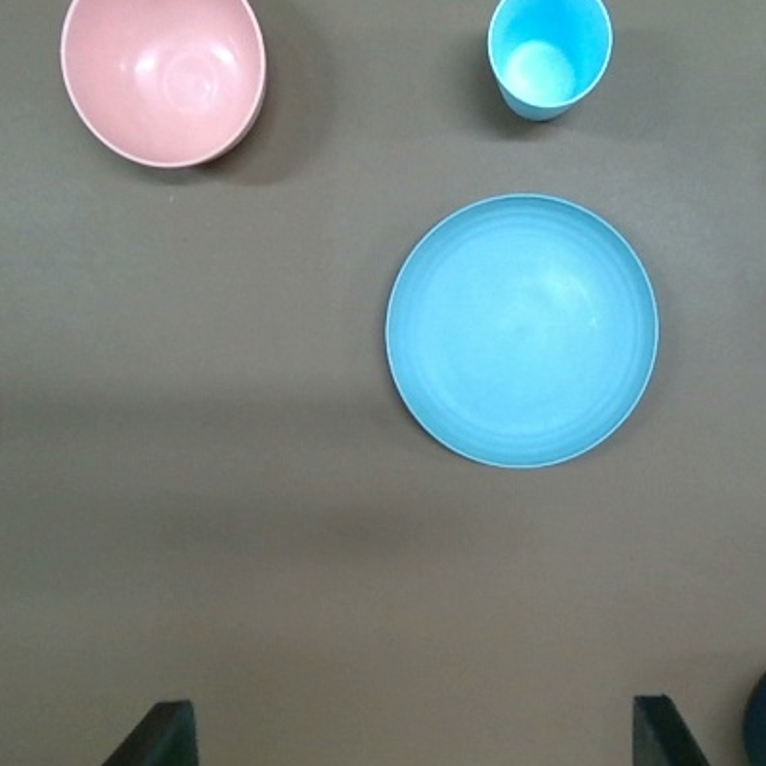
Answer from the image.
1. In gripper-forward terms, how far away is the blue plate @ (523, 309) from the tips?
1) 40.6 centimeters
2) 71.9 centimeters
1
2. L/R offset to the blue plate @ (523, 309) from the tips?
1) right: 5.8 centimeters
2) left: 5.8 centimeters
1
3. Up or down from the gripper's aim in the wrist cam: how far to the blue plate @ (523, 309)?
1) up: 11.0 centimeters
2) down: 11.0 centimeters
1
